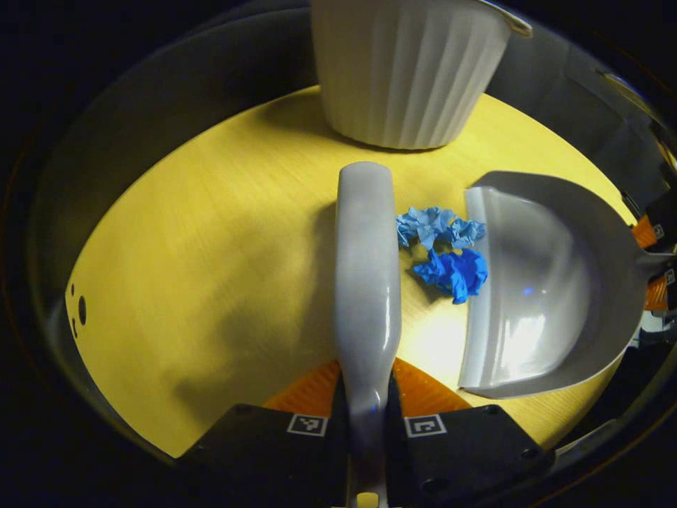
### Could you figure out which of the point at (x=248, y=204) and the grey broom at (x=367, y=275) is farther away?
the point at (x=248, y=204)

### Let me know whether the yellow desktop at (x=214, y=268) is farther from the camera than 13 centimetres.
yes

### Which has the larger depth value, the point at (x=340, y=283) or the grey dustpan at (x=538, y=289)?
the grey dustpan at (x=538, y=289)

